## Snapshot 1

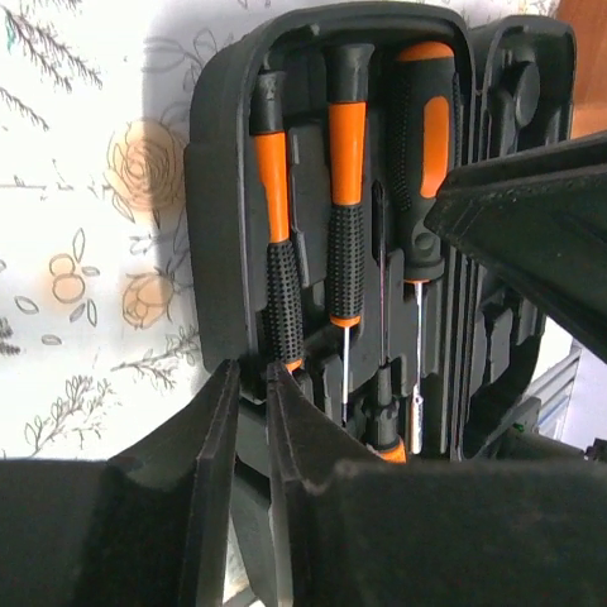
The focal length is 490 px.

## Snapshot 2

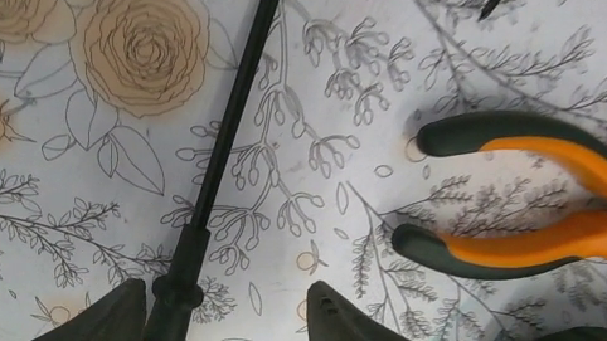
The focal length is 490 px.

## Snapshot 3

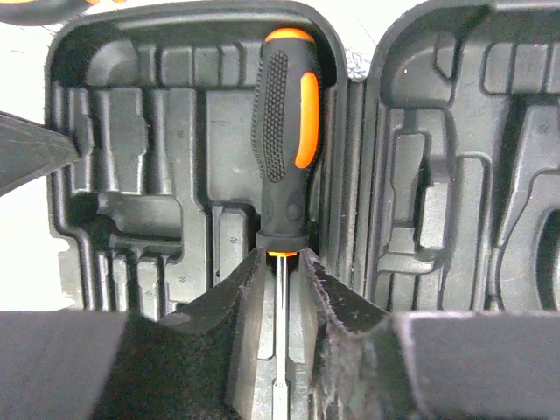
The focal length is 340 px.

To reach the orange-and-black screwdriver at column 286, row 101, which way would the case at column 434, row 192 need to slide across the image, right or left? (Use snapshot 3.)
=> left
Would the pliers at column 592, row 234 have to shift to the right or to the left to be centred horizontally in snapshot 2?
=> left
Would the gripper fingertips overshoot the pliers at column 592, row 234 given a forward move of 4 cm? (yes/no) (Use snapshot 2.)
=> yes
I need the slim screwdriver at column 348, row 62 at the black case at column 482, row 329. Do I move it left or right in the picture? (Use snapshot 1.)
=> right
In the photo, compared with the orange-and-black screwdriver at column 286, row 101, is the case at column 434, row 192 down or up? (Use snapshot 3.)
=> down
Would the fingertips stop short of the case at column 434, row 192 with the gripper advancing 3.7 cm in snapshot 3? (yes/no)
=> no
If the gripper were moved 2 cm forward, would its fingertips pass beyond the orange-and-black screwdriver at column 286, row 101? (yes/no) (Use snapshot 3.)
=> no
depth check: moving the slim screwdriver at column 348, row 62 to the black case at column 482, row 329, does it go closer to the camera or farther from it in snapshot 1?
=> farther
